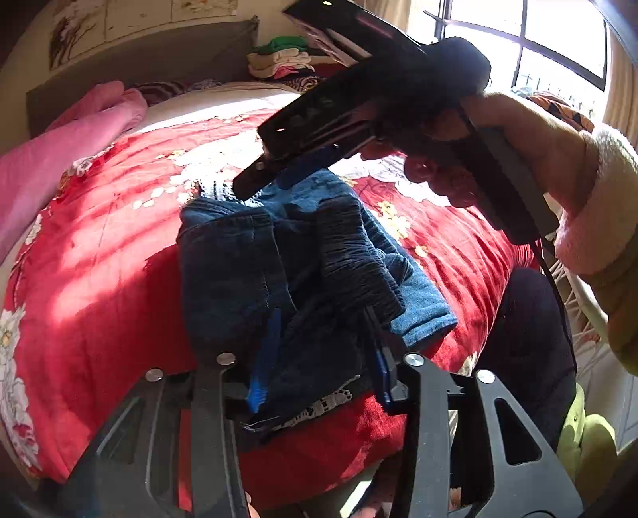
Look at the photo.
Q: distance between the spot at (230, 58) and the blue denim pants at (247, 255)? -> They're about 215.5 cm apart.
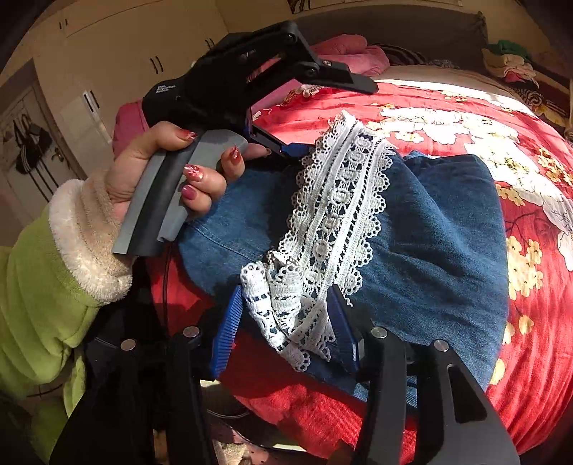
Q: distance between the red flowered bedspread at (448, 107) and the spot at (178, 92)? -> They're about 51.1 cm apart.
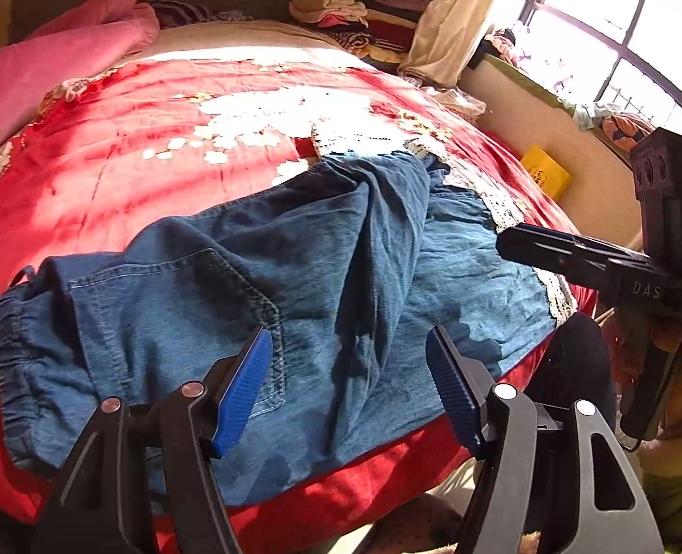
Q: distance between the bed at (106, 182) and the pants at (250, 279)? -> They're about 19.9 cm apart.
